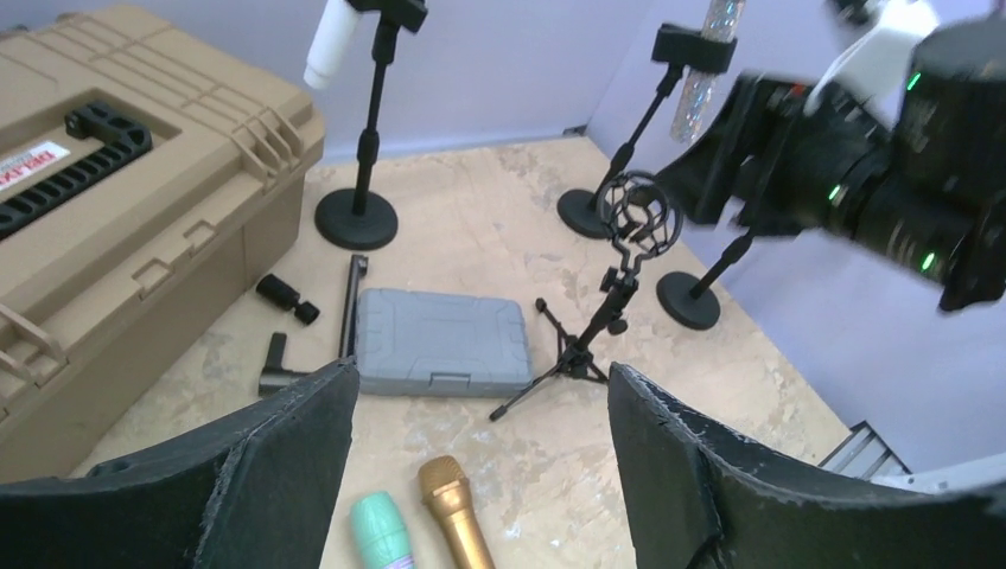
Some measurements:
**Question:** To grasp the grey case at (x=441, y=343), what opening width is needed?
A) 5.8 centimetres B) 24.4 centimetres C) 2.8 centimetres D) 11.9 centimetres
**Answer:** D

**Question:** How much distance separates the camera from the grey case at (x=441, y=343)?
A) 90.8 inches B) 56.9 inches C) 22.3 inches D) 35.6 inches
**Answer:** C

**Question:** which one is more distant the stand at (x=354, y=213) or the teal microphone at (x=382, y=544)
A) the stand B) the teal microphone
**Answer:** A

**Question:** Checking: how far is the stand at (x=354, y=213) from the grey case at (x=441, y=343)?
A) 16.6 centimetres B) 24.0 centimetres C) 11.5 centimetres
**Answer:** B

